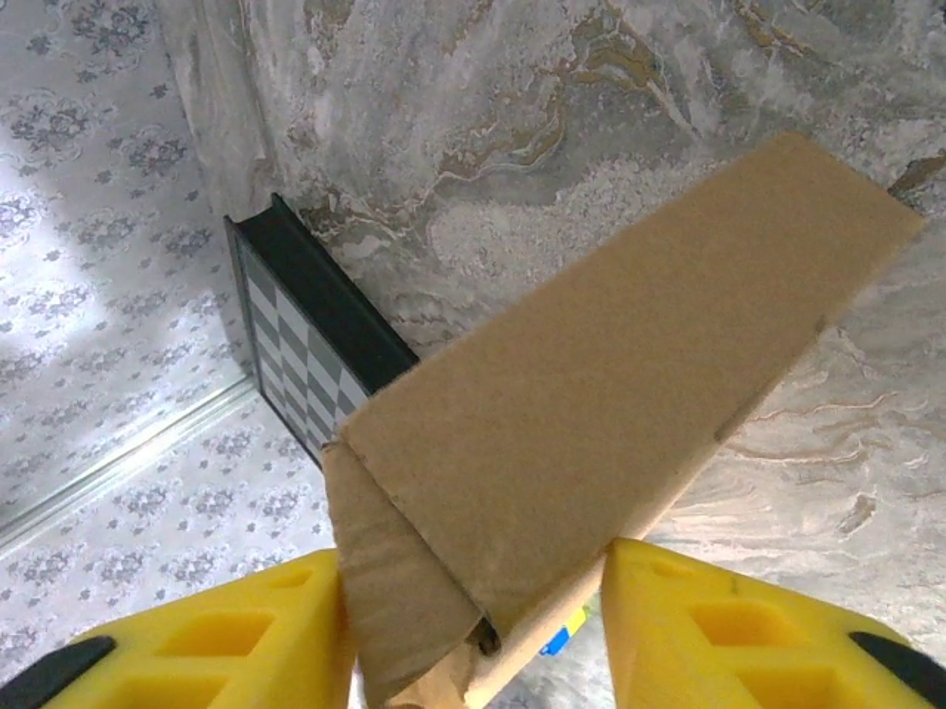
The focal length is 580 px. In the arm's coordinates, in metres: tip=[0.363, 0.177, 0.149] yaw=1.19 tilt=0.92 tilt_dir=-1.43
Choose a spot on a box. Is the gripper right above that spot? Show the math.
Box: pixel (621, 399)
Spot straight below the gripper: (854, 233)
Error right in the picture: about -0.002 m
Error up in the picture: about 0.015 m, after correcting for the viewing angle (in raw pixels, the point is below the landing spot)
Picture right, in the arm's axes = (cos(yaw), sin(yaw)) = (cos(1.19), sin(1.19)) = (0.372, 0.928)
Picture up, in the arm's axes = (-sin(yaw), cos(yaw)) = (-0.928, 0.372)
Move = error right * picture right + error up * picture up = -0.002 * (0.372, 0.928) + 0.015 * (-0.928, 0.372) = (-0.015, 0.004) m
Target = tip + move = (0.363, 0.177) + (-0.015, 0.004) = (0.348, 0.181) m
Distance to move = sqrt((-0.015)^2 + 0.004^2) = 0.016 m
Lined up (within 0.02 m)? 0.016 < 0.02, so yes
